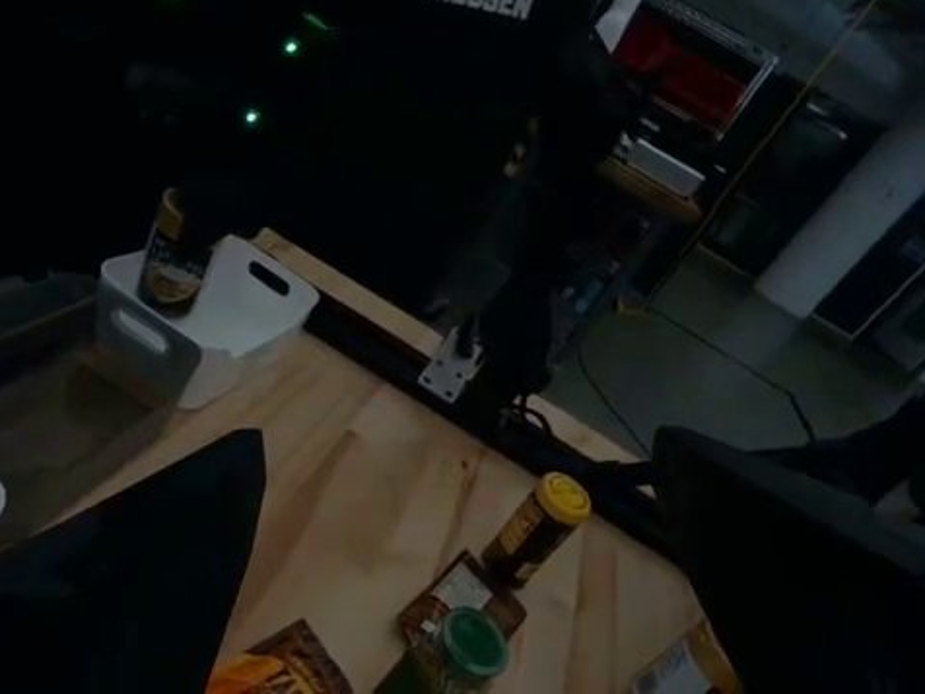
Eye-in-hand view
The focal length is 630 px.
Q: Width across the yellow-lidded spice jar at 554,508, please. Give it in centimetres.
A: Roughly 4.4 cm
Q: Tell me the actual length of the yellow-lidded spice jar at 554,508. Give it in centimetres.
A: Roughly 11.7 cm
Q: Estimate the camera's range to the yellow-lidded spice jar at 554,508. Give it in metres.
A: Roughly 0.528 m
